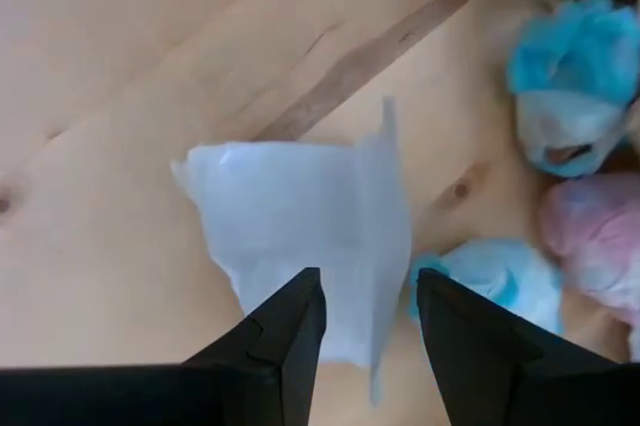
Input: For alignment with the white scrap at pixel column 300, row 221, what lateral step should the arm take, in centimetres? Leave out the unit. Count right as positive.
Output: -2
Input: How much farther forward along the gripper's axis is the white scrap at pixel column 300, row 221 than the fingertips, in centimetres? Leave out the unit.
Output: 2
